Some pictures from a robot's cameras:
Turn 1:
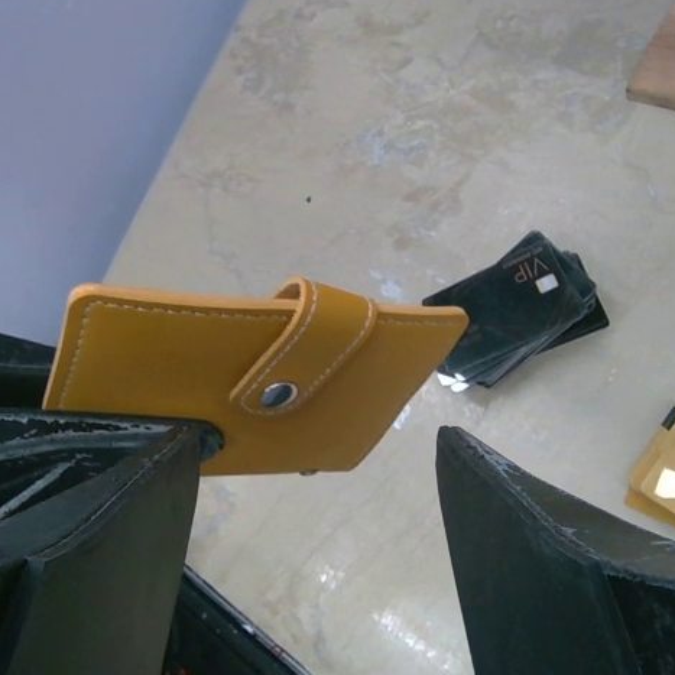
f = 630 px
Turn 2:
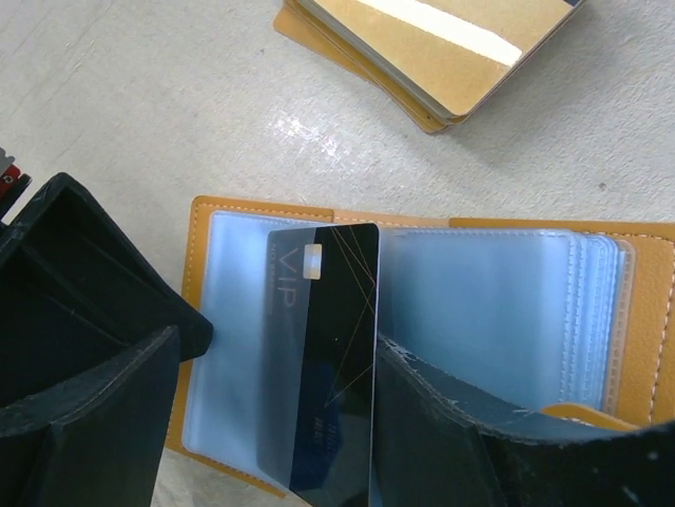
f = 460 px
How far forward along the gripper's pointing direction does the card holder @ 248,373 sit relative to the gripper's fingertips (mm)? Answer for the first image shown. 16 mm.
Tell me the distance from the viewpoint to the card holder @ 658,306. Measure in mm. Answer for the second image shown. 119 mm.
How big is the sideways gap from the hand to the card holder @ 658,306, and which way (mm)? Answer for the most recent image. Right 104 mm.
